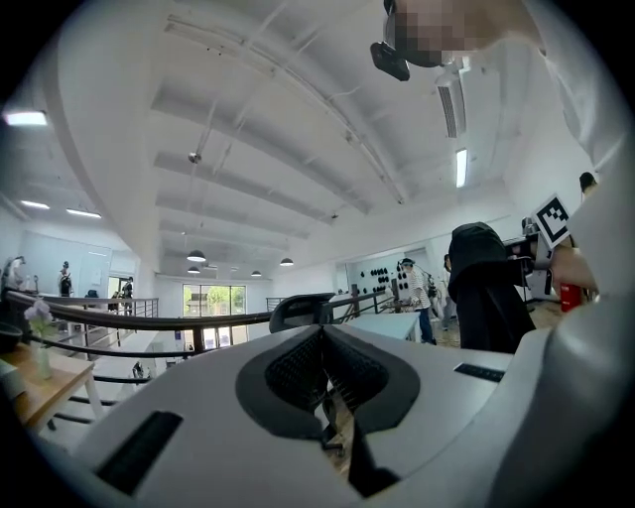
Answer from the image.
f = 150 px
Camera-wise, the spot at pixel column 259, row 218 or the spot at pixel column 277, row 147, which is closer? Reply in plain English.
The spot at pixel column 277, row 147 is the nearer one.
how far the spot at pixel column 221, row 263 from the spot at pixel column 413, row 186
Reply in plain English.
I get 25.7 feet.
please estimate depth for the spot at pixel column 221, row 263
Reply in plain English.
Maybe 20.3 feet.
